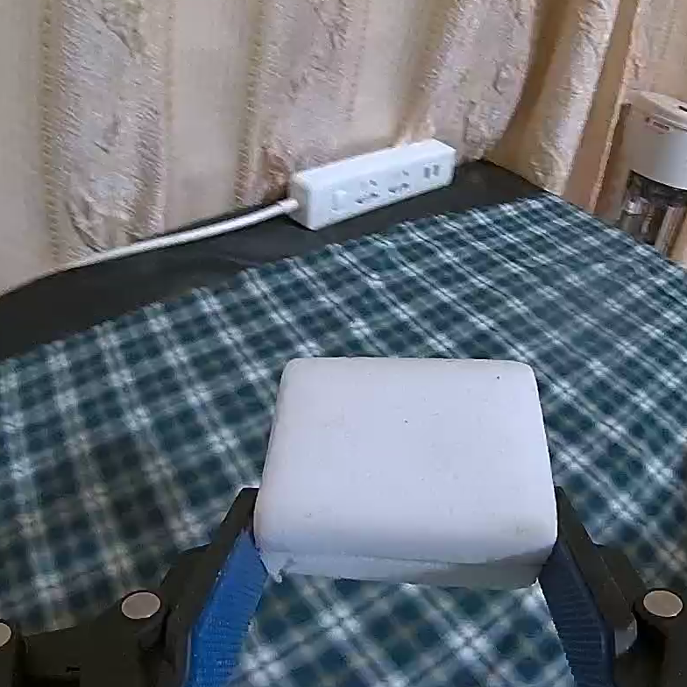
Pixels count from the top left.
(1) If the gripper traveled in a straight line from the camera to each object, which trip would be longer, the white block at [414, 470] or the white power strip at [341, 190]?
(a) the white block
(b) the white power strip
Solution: (b) the white power strip
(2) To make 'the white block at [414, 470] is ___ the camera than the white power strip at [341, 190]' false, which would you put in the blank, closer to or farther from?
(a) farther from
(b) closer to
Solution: (a) farther from
